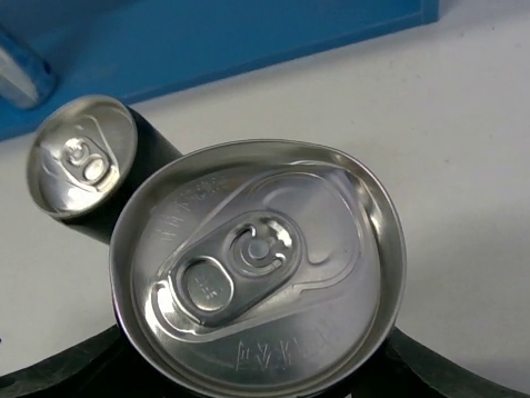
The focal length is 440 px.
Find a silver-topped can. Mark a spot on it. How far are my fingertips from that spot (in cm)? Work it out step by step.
Where the fingertips would meet: at (259, 308), depth ≈ 14.9 cm
Silver-topped can: at (259, 259), depth ≈ 8.7 cm
Ahead = object depth - fingertip depth = 8.7 - 14.9 = -6.2 cm
Right of the fingertips ≈ 0.2 cm
Down from the fingertips ≈ -1.7 cm
Distance = sqrt(ahead^2 + right^2 + down^2) = sqrt((-6.2)^2 + 0.2^2 + (-1.7)^2) = 6.4 cm
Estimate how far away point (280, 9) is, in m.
0.354
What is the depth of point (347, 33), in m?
0.326
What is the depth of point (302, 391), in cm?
8.2
